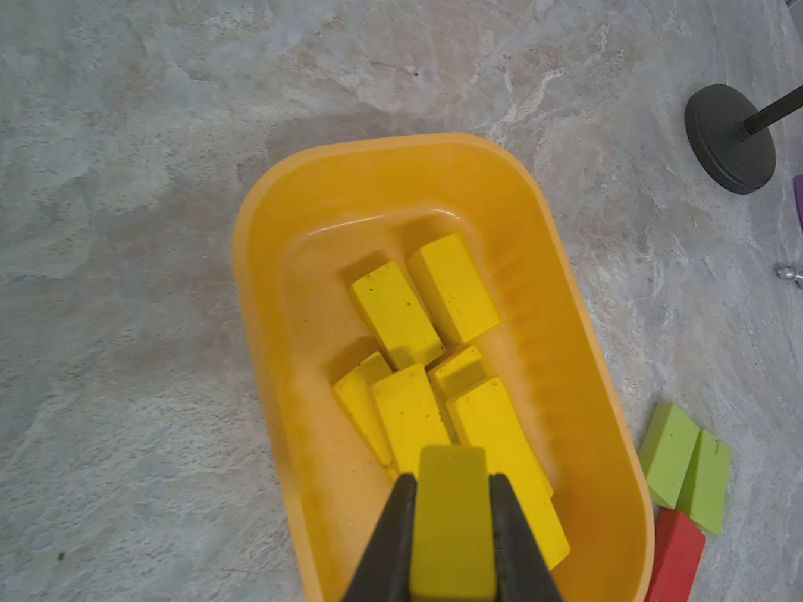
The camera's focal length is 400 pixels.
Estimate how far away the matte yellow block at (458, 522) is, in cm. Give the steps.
Real size ≈ 1.3 cm
Endpoints: (415, 522), (491, 523)
Apparent size = √((491 - 415)² + (523 - 522)²) = 76 px
Depth = focal length · real size / apparent size = 400 · 1.3 / 76 = 6.8 cm
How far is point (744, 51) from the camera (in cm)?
47.3
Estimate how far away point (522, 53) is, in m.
0.340
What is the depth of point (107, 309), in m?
0.192
